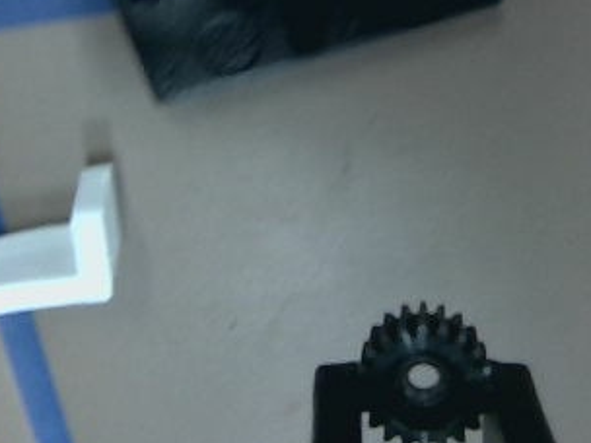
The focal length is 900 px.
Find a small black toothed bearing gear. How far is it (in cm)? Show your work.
Position in the image: (426, 370)
Edge pixels: (367, 386), (488, 365)
Size in pixels = sqrt((488 - 367)^2 + (386 - 365)^2) = 123 px
Actual size ≈ 2.0 cm
Distance from the camera = focal length * actual size / size in pixels = 900 * 2.0 / 123 = 14.6 cm
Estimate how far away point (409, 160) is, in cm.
24.5
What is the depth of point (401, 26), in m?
0.22
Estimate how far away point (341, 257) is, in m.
0.25
